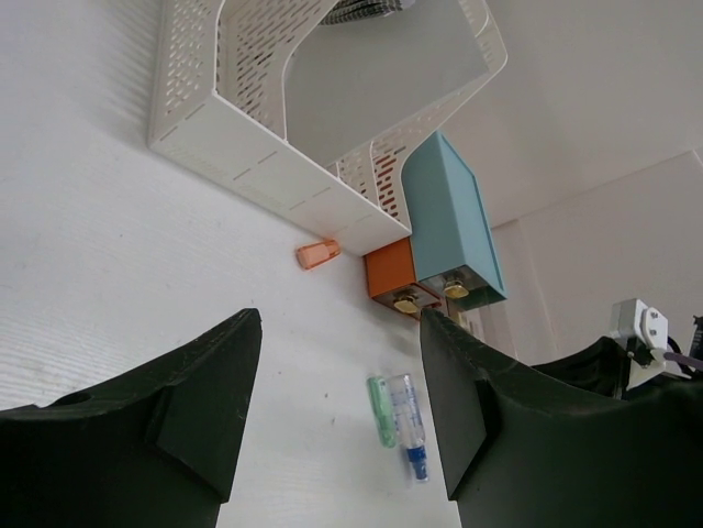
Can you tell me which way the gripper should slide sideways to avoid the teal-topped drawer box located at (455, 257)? Left
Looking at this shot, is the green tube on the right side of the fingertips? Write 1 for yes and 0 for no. 1
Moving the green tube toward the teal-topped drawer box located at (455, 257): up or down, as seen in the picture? Up
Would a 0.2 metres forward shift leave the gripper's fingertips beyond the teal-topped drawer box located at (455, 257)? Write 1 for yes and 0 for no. 0
